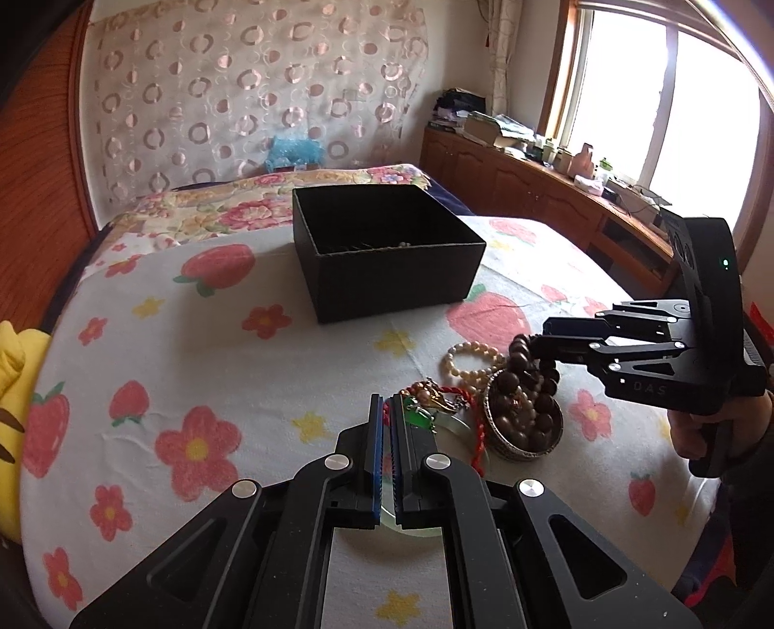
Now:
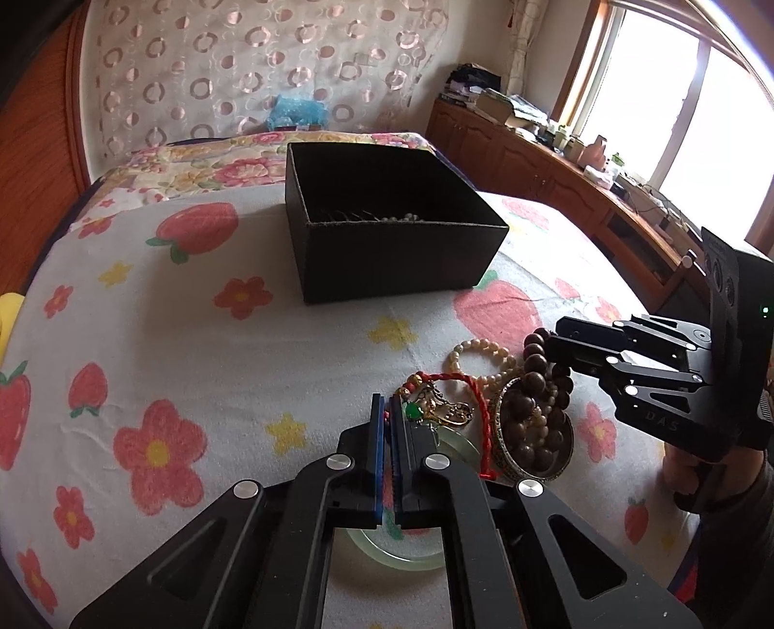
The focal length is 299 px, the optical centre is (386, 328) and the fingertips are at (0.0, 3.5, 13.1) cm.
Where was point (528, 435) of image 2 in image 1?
[520, 419]
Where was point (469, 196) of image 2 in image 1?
[453, 221]
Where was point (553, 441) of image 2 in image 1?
[544, 423]
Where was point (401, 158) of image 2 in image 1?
[394, 194]
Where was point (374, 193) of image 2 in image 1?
[372, 227]
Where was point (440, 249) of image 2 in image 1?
[429, 268]
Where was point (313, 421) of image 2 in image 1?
[331, 415]
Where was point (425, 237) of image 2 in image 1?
[416, 259]
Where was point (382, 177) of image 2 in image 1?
[378, 212]
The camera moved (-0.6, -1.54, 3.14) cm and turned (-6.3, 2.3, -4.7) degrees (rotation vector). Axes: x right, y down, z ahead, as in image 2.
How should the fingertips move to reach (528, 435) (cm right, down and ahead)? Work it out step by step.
In image 1: (520, 419)
Lens distortion: too large to triangulate
Depth by eye ≈ 13.3 cm
Right of the camera ≈ 7.3 cm
Down from the camera ≈ 5.4 cm
From the fingertips = (right, down, depth) − fingertips = (7.3, 5.4, 13.3) − (0.0, 3.5, 13.1) = (7.3, 1.9, 0.2) cm
Between the fingers? no
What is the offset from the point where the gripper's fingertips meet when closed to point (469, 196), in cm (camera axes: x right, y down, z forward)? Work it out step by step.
In image 1: (453, 221)
Lens distortion: too large to triangulate
Depth by eye ≈ 20.1 cm
Right of the camera ≈ 6.2 cm
Down from the camera ≈ -9.9 cm
From the fingertips = (right, down, depth) − fingertips = (6.2, -9.9, 20.1) − (0.0, 3.5, 13.1) = (6.2, -13.4, 7.0) cm
Between the fingers? no
